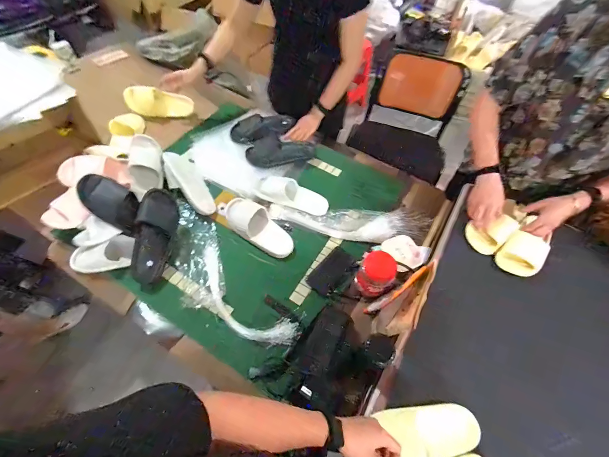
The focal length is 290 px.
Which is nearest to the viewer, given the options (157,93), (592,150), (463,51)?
(592,150)

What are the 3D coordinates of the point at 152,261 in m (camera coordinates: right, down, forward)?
(-0.433, 0.094, 0.813)

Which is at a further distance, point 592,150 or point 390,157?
point 390,157

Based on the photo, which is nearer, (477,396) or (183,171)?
(477,396)

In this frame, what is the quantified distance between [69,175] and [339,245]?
34.48 inches

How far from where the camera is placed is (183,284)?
82.2cm

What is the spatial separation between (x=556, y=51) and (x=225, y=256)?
3.235ft

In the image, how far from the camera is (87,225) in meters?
0.821

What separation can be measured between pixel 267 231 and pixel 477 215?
61.7 centimetres

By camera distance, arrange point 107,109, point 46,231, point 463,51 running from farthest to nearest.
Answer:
point 463,51, point 107,109, point 46,231

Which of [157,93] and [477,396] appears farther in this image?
[157,93]

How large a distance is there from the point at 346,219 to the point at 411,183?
13.11 inches

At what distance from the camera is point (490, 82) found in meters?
0.824

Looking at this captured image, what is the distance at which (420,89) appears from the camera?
2112 millimetres

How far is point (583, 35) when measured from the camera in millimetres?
662

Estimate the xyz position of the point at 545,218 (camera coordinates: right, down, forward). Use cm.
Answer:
(66.5, -2.7, 82.4)

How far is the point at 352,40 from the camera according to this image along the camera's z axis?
0.976 meters

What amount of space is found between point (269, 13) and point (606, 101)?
3.307ft

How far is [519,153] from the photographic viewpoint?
2.754 ft

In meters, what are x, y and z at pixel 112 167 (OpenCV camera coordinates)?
(-0.617, -0.194, 0.921)

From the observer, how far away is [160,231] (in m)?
0.849

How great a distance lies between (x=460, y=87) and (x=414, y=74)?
763mm

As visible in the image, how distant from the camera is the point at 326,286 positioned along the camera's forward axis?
85.6cm
